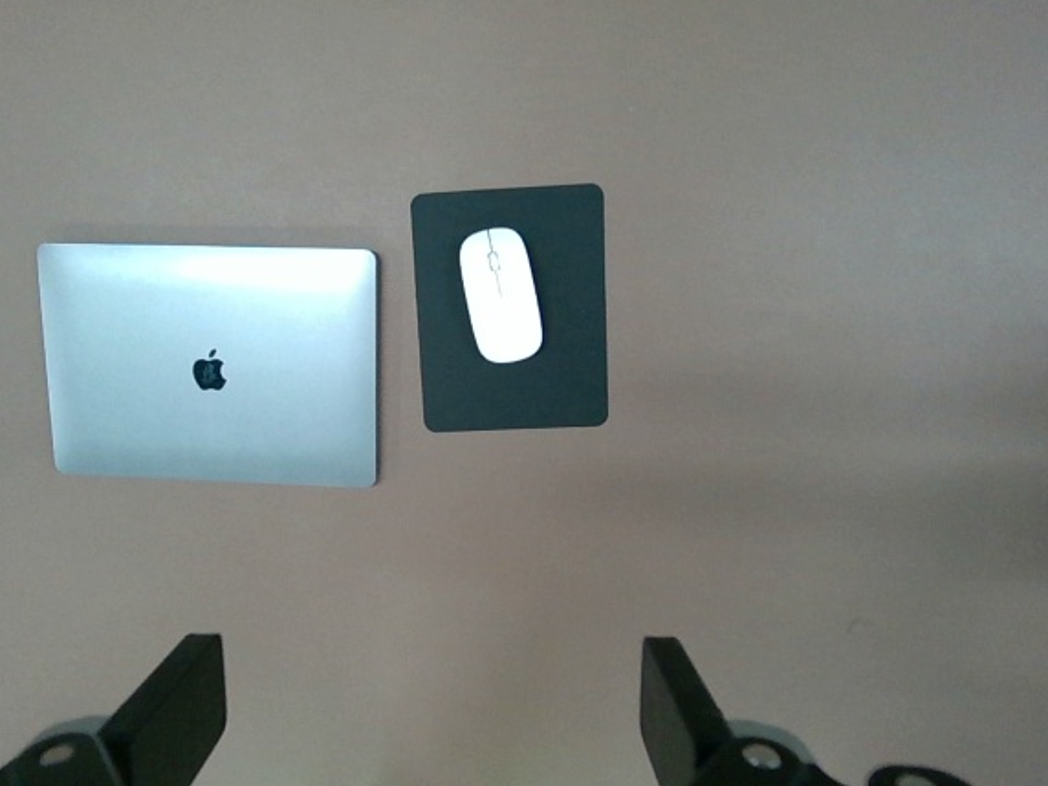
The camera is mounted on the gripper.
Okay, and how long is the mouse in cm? around 11.3 cm
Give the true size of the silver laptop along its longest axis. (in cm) around 30.4 cm
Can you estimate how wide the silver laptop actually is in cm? around 21.0 cm
